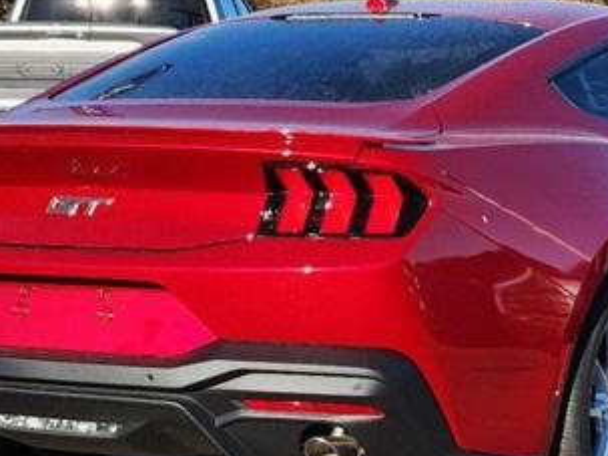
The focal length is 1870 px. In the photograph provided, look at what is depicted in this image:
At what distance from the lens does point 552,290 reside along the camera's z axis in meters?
4.69

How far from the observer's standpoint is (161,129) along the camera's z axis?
4598 mm

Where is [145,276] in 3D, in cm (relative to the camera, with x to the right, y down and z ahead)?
(-38, 11, 447)

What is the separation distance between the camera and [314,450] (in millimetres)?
4424

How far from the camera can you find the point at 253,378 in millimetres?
4348

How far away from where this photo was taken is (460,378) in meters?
4.45

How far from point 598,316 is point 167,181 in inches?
48.2

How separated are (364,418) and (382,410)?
0.05 metres

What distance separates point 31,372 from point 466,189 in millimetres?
1148

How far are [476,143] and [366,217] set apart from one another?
45cm

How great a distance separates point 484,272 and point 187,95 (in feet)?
3.77

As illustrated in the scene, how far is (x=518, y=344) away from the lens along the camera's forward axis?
460 centimetres

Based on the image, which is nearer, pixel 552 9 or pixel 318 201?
pixel 318 201

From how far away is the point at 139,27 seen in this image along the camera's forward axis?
15191mm

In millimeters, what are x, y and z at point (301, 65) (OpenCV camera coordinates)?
(-5, -460, 5295)

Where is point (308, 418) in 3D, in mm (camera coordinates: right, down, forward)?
(9, 442, 4332)

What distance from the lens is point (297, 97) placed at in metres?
5.00

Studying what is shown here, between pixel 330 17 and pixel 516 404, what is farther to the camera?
pixel 330 17

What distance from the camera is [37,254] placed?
4.62 m

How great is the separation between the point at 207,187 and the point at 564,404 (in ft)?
3.69

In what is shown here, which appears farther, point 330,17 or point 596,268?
point 330,17
